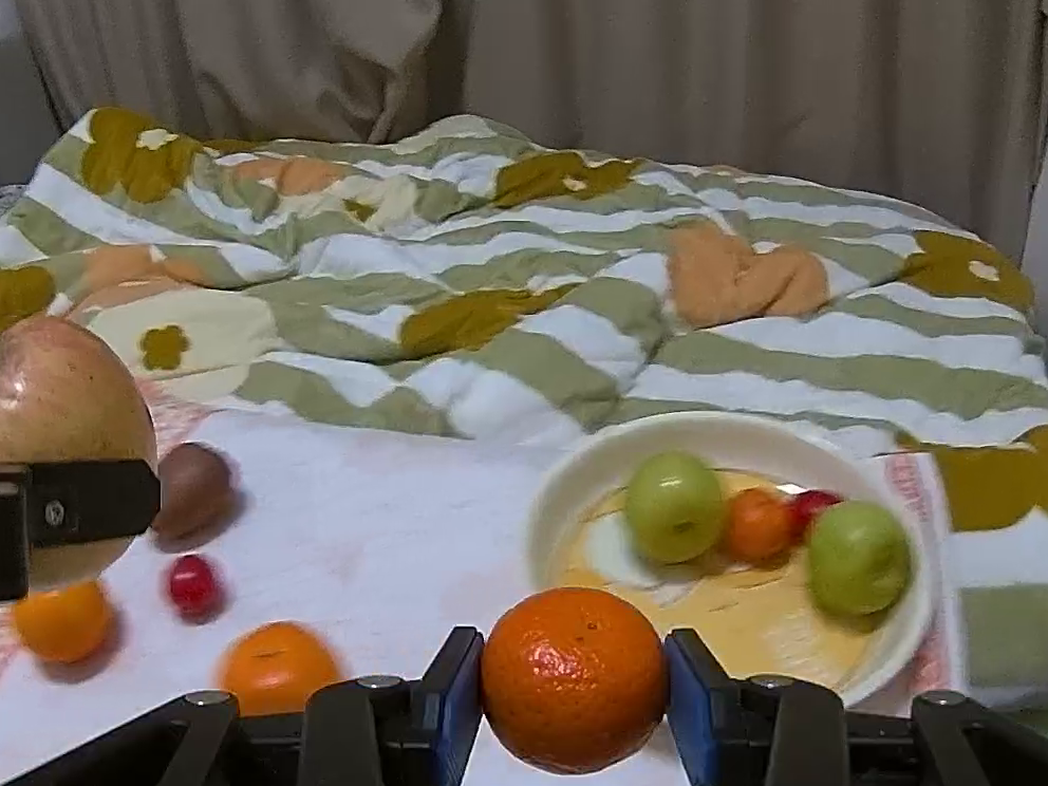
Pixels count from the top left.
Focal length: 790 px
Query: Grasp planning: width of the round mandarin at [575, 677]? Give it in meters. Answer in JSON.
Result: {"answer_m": 0.030}
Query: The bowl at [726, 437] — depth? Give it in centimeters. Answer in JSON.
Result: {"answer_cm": 43.8}
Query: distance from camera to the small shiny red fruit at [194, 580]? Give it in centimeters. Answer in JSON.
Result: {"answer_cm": 36.5}
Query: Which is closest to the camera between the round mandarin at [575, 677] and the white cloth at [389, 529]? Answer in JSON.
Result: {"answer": "round mandarin"}
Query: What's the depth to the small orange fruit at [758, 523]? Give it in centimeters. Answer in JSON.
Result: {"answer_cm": 38.2}
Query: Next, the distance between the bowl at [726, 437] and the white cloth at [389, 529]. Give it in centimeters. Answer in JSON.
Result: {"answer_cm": 19.3}
